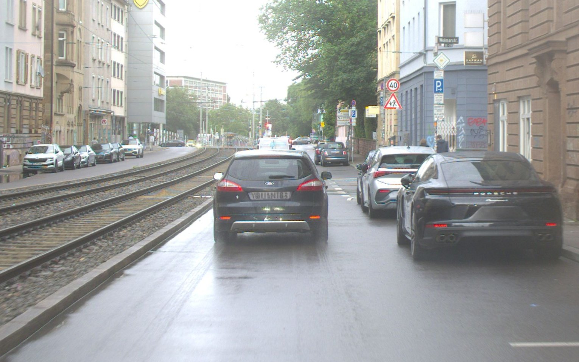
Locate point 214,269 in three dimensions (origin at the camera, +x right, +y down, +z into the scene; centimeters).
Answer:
(-90, 106, 1565)

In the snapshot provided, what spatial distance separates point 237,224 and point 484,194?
450 cm

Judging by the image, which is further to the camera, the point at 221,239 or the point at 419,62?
the point at 419,62

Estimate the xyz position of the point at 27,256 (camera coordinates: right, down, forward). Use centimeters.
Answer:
(-361, 103, 1796)

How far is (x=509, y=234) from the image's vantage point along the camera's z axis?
52.8 feet

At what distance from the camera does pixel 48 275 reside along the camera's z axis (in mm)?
15255

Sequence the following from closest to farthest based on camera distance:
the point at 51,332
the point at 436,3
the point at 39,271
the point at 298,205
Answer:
the point at 51,332 < the point at 39,271 < the point at 298,205 < the point at 436,3

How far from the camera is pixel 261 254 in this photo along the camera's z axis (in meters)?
19.1

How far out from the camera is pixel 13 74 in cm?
7523

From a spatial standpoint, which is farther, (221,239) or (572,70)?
(572,70)

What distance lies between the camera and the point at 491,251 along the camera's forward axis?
52.7ft

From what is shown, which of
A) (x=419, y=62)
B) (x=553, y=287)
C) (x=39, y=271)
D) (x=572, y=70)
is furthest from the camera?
(x=419, y=62)

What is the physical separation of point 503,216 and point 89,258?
5369 mm

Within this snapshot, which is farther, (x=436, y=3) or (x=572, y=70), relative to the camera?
(x=436, y=3)

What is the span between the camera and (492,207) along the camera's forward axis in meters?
16.1

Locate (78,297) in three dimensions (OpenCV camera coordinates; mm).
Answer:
(-1993, 1096, 12328)

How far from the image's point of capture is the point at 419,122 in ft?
207

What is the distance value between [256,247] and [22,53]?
2412 inches

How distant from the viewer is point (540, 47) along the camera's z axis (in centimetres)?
3146

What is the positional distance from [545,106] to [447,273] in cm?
1585

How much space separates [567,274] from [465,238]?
141cm

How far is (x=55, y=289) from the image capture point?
1319 cm

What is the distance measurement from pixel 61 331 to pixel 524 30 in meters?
24.8
